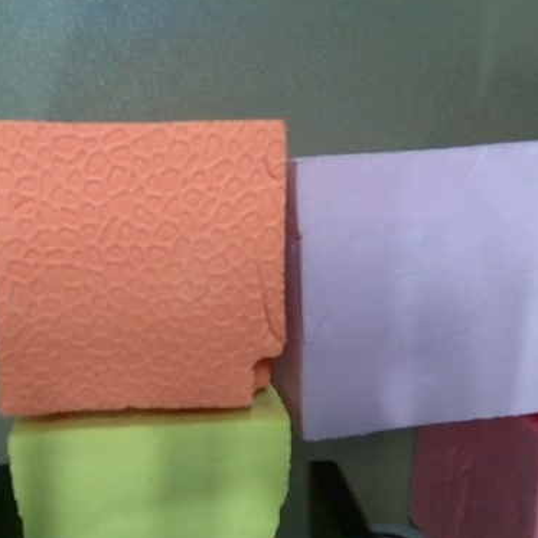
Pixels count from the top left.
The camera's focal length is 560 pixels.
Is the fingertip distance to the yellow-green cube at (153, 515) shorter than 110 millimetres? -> yes
